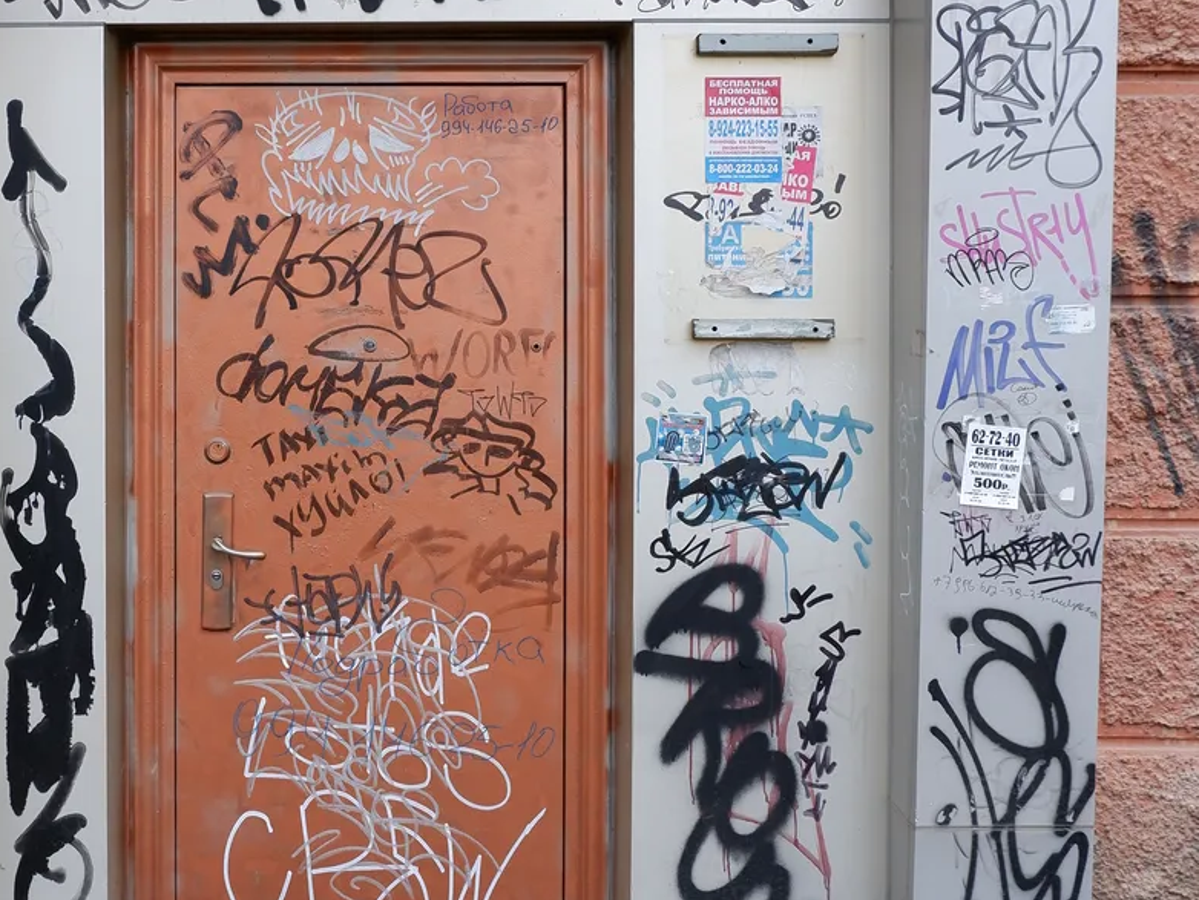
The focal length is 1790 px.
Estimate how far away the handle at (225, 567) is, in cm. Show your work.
Endpoints: (230, 493), (228, 630)
True span: about 27.4 cm
Span in pixels = sqrt((230 - 228)^2 + (630 - 493)^2) = 137 px
Distance from the camera = focal length * true span / span in pixels = 1790 * 27.4 / 137 = 358.0 cm
